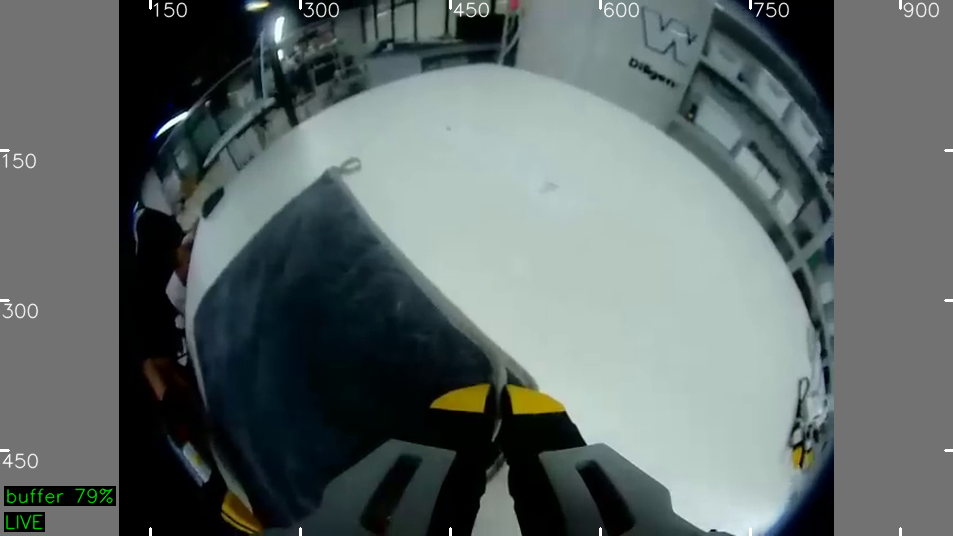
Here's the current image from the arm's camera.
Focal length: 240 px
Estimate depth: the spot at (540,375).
That's 6.3 inches.
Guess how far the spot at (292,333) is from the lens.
5.6 inches.
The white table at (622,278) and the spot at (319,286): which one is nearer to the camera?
The spot at (319,286) is nearer.
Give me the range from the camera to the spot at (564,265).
Looks like 8.1 inches.
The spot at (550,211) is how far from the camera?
It's roughly 9.3 inches from the lens.
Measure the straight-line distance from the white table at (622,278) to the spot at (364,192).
Best guess: 11.6 inches.
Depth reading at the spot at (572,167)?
Estimated at 11.2 inches.
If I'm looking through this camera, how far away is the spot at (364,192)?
The camera is 9.3 inches from the spot at (364,192).
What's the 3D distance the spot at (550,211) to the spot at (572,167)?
roughly 4.2 inches
